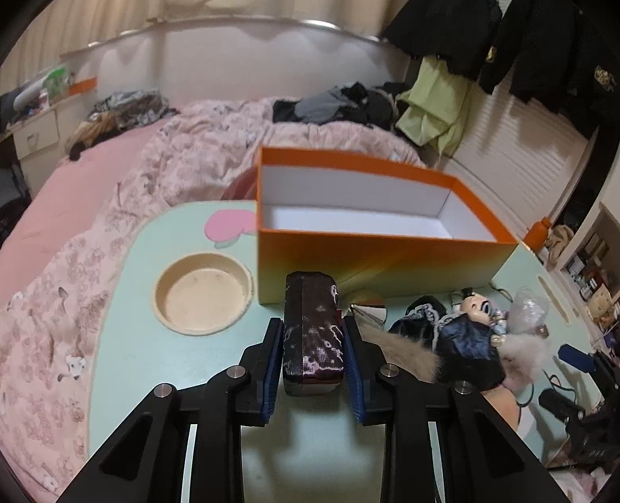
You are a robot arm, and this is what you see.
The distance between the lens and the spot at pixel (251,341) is 5.8 in.
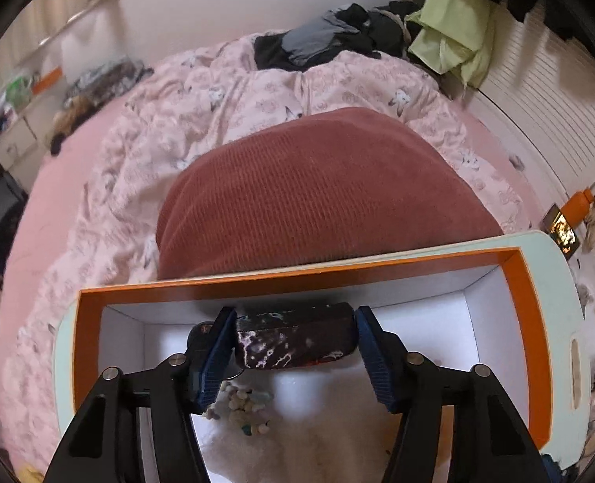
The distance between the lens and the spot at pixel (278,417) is 4.4 in.
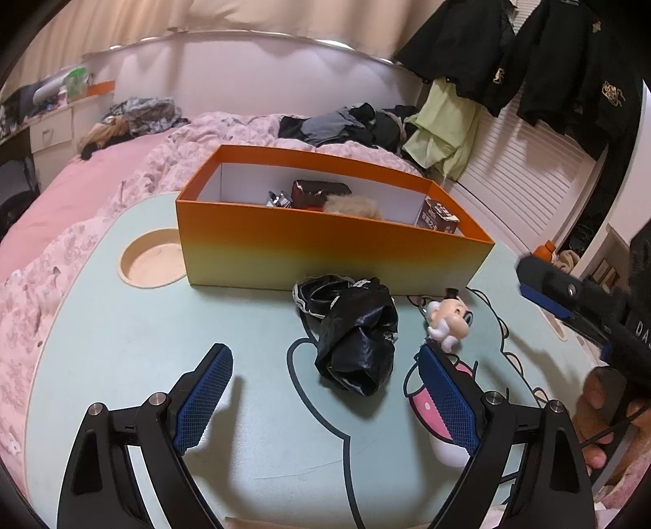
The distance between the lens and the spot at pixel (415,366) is 6.1 in.
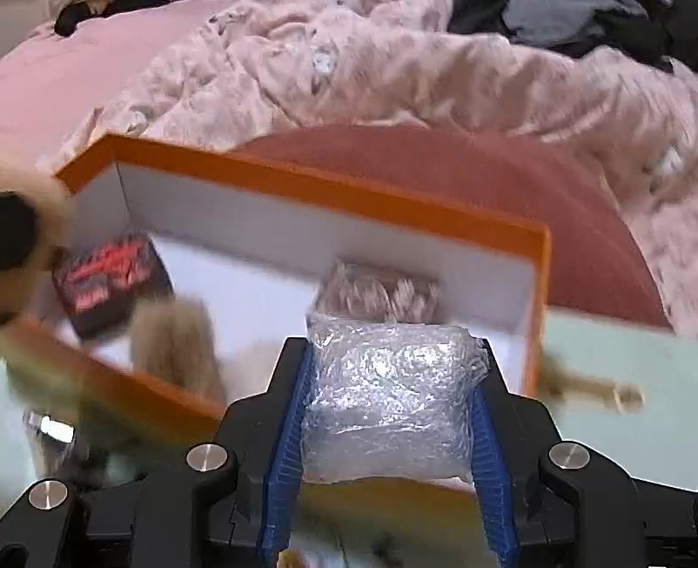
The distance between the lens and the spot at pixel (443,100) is 23.1 in.
